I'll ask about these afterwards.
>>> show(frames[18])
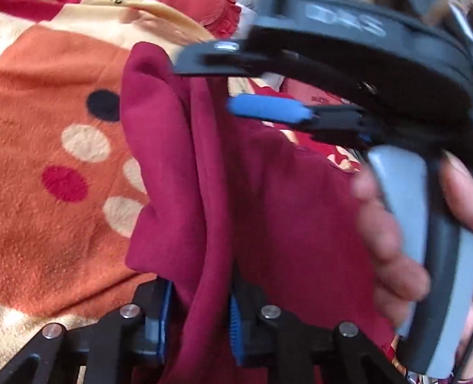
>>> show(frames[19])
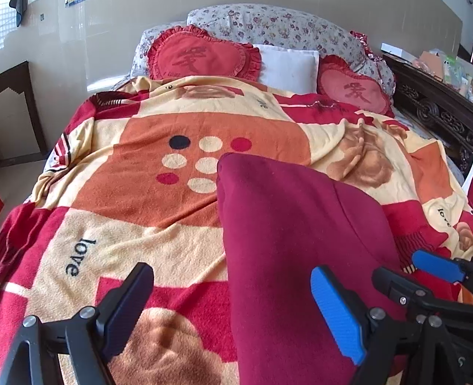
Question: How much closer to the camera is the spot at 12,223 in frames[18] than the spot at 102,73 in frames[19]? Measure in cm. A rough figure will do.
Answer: 98cm

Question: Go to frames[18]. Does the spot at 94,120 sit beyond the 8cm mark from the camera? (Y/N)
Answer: Y

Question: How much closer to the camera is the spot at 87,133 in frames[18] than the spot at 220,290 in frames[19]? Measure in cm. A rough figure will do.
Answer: 6cm

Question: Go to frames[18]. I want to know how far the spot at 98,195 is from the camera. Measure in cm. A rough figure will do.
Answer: 15cm

